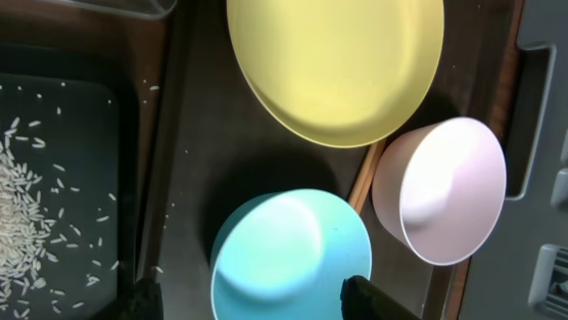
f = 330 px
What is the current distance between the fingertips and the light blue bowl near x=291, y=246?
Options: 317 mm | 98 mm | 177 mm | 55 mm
177 mm
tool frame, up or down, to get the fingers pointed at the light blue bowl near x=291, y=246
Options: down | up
down
